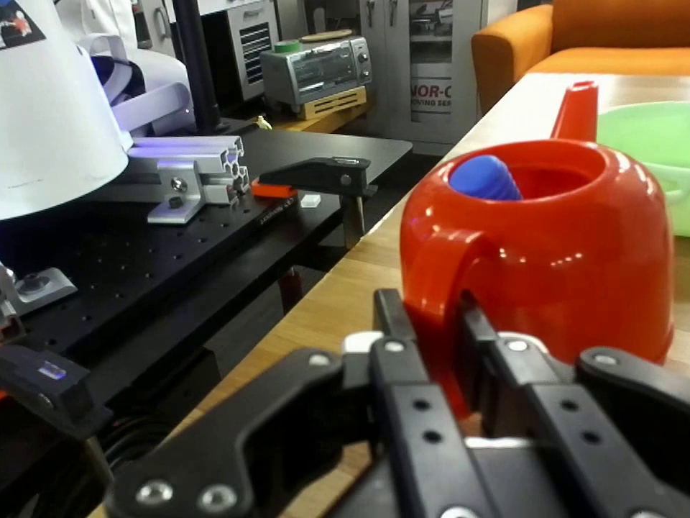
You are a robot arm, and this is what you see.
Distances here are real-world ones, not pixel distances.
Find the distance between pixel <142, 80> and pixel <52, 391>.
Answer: ~50.3 cm
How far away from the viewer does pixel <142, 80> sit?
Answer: ~62.3 cm
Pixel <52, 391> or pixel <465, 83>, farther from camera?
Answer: pixel <465, 83>
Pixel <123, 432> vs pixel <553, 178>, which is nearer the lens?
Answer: pixel <553, 178>
